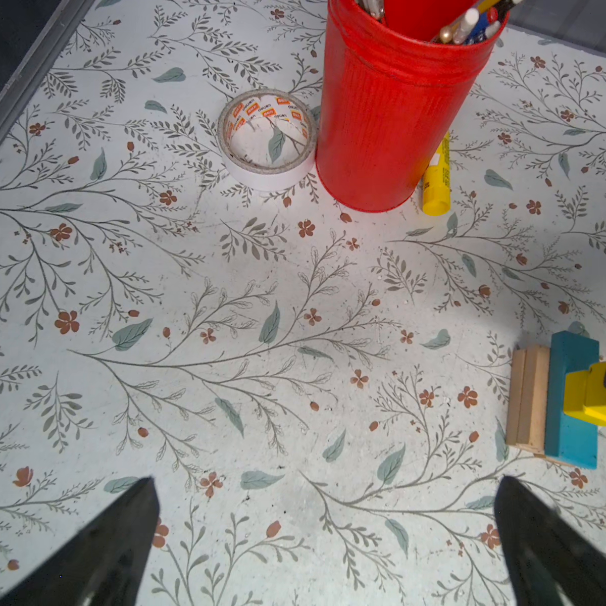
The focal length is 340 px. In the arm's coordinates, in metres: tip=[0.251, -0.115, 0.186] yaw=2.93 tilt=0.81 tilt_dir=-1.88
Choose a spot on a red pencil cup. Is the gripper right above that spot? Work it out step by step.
Red pencil cup: at (397, 83)
Spot straight below the gripper: (298, 455)
Gap right in the picture ≈ 0.050 m
Gap up in the picture ≈ 0.203 m
Picture right, in the arm's axes = (cos(yaw), sin(yaw)) = (cos(2.93), sin(2.93)) = (-0.978, 0.210)
Picture up, in the arm's axes = (-sin(yaw), cos(yaw)) = (-0.210, -0.978)
Move = gap right × picture right + gap up × picture up = 0.050 × (-0.978, 0.210) + 0.203 × (-0.210, -0.978) = (-0.092, -0.188) m
Goal = tip + move = (0.251, -0.115) + (-0.092, -0.188) = (0.159, -0.303) m
Length of the move = √((-0.092)² + (-0.188)²) = 0.209 m
Lined up (within 0.02 m)? 0.209 ≥ 0.02, so no
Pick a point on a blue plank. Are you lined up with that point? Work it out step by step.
Blue plank: at (569, 434)
Spot straight below the gripper: (298, 455)
Gap right in the picture ≈ 0.190 m
Gap up in the picture ≈ 0.014 m
Picture right, in the arm's axes = (cos(yaw), sin(yaw)) = (cos(2.93), sin(2.93)) = (-0.978, 0.210)
Picture up, in the arm's axes = (-sin(yaw), cos(yaw)) = (-0.210, -0.978)
Move = gap right × picture right + gap up × picture up = 0.190 × (-0.978, 0.210) + 0.014 × (-0.210, -0.978) = (-0.189, 0.026) m
Goal = tip + move = (0.251, -0.115) + (-0.189, 0.026) = (0.062, -0.089) m
Length of the move = √((-0.189)² + 0.026²) = 0.191 m
Lined up (within 0.02 m)? 0.191 ≥ 0.02, so no
